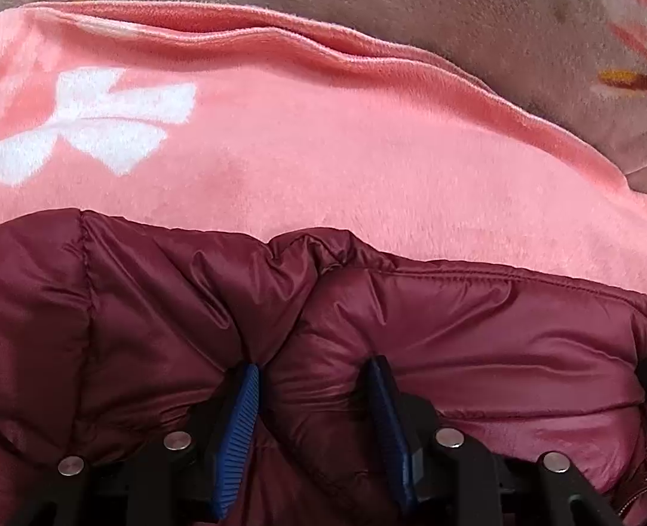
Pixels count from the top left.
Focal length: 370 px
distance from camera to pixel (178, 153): 137 mm
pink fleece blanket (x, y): (310, 139)
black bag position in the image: Not in view
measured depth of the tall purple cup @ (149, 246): Not found
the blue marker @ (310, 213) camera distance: Not in view
